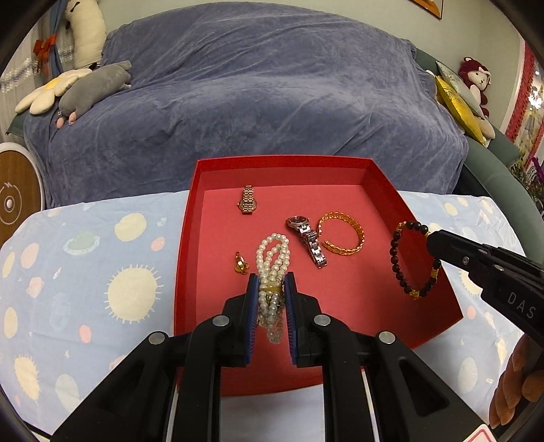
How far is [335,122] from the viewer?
627 mm

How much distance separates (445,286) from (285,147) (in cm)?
61.9

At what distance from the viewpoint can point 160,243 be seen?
0.210m

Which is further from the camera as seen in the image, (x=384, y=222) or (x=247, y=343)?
(x=384, y=222)

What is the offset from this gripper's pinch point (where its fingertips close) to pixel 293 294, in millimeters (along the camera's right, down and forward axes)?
(10, -3, -34)

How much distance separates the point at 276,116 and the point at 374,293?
1.961 feet

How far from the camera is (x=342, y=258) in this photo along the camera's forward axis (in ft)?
0.710

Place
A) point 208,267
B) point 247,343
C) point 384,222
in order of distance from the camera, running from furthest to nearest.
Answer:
point 384,222 > point 208,267 > point 247,343

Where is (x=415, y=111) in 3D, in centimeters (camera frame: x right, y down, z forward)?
(68.1, -56.0, 71.8)

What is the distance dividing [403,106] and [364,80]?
0.243 meters

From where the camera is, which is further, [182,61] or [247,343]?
[182,61]

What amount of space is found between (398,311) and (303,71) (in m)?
1.014

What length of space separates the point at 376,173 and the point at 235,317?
0.261m

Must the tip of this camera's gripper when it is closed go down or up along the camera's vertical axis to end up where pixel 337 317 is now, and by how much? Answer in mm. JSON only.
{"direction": "down", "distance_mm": 47}

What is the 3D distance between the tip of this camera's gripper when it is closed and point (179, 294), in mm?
69

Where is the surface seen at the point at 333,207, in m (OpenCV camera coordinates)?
(0.077, -0.027, 0.265)

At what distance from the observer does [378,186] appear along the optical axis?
0.259 m

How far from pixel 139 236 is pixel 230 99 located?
0.552 metres

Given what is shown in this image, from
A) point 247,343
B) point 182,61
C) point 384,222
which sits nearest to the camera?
point 247,343

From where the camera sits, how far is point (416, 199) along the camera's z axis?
1.001ft

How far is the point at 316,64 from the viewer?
77.2 centimetres

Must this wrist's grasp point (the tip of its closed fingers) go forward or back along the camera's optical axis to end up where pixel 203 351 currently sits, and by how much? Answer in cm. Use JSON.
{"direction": "back", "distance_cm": 7.1}

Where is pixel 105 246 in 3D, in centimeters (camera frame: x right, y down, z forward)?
(-20.4, 2.2, 19.7)

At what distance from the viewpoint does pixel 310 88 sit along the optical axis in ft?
2.162

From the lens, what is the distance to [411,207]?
0.950 feet

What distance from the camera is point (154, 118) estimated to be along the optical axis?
54.6 centimetres

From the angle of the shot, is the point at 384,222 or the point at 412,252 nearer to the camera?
the point at 412,252
